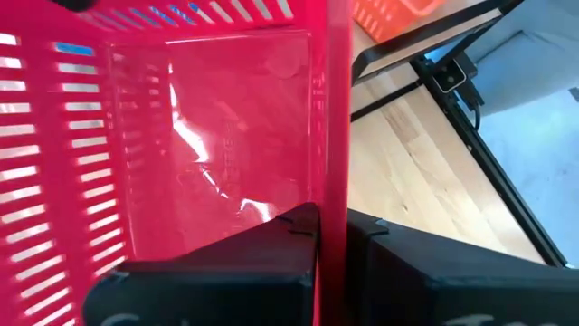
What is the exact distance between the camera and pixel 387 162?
40.5 centimetres

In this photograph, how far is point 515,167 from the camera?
52.22 inches

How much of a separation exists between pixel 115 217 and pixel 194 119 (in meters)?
0.10

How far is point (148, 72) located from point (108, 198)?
10.0 cm

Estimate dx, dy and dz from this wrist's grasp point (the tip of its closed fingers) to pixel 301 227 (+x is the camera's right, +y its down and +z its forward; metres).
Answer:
(-0.008, -0.004, -0.038)

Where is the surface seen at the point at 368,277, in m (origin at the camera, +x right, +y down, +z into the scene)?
(0.016, 0.023, 0.060)

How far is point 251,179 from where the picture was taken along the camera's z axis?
216mm

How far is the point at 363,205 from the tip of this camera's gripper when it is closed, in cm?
28.6

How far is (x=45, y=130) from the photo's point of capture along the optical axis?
179mm

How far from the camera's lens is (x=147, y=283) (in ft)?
0.11

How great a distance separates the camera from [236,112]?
0.692 feet

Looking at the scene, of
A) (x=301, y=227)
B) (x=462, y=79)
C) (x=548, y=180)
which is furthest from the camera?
(x=548, y=180)

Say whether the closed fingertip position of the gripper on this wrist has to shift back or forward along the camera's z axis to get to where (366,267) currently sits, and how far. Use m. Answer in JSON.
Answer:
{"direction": "back", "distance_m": 0.048}

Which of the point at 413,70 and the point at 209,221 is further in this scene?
the point at 413,70

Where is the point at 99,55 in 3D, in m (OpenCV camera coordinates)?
(-0.140, -0.082, 0.212)

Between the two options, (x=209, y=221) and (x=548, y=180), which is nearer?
(x=209, y=221)

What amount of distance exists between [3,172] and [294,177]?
16.6 cm

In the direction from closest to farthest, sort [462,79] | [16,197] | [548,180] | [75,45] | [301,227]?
[301,227], [16,197], [75,45], [462,79], [548,180]

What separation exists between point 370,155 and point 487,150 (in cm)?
18.0

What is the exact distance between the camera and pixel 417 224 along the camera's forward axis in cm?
38.9

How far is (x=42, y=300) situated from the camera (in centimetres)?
17.7

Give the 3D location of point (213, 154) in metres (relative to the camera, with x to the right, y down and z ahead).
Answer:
(-0.059, -0.010, 0.220)

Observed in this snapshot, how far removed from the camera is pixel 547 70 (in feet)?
2.00

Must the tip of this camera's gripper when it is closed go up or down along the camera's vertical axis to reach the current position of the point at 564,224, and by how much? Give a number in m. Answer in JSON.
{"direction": "down", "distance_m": 0.232}

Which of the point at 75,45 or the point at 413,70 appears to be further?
the point at 413,70

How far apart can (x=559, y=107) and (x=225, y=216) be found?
190.5 cm

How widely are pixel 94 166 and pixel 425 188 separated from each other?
38.3cm
